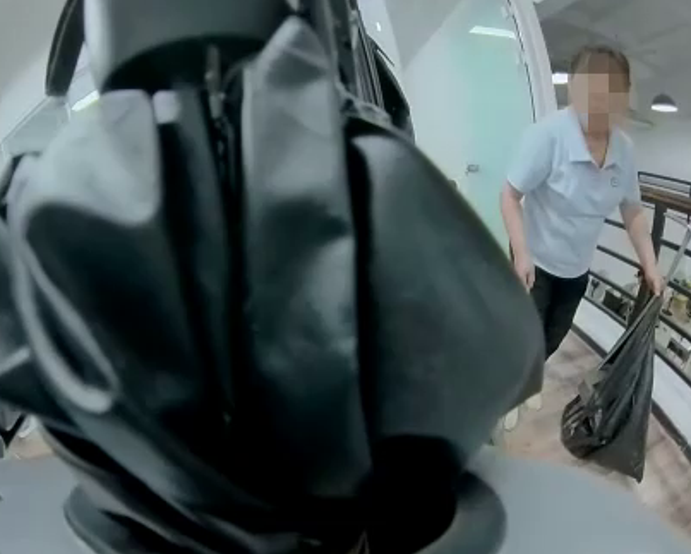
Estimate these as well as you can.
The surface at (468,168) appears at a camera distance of 2.46 m.
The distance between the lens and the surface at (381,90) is 0.39 m.
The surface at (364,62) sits 0.33 m from the camera.
